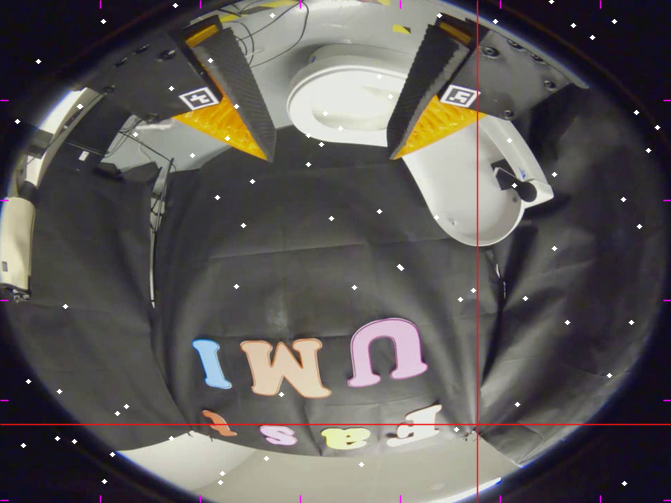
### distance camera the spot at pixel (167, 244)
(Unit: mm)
894 millimeters or so.

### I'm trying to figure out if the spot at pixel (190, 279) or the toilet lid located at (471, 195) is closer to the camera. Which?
Closer: the toilet lid located at (471, 195)

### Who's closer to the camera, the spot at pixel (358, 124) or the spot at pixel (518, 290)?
That would be the spot at pixel (358, 124).

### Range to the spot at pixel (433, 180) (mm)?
Close to 616 millimeters.

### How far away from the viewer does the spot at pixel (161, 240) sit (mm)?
Estimated at 912 millimeters.

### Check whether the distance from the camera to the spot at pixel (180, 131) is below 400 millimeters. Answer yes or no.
No.

